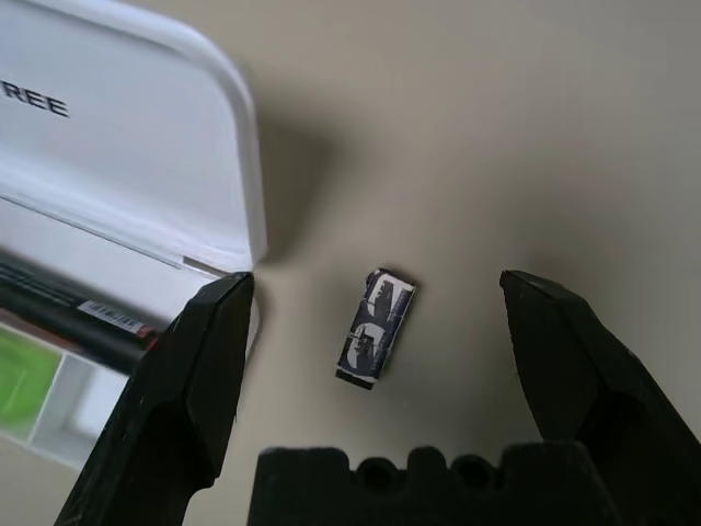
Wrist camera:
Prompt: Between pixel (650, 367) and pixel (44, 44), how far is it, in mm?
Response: 218

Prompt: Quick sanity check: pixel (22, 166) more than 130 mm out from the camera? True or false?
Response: True

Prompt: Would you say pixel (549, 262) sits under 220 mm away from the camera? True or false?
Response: True

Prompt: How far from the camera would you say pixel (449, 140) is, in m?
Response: 0.171

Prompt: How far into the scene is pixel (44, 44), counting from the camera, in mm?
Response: 116

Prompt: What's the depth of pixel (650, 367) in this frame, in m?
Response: 0.155

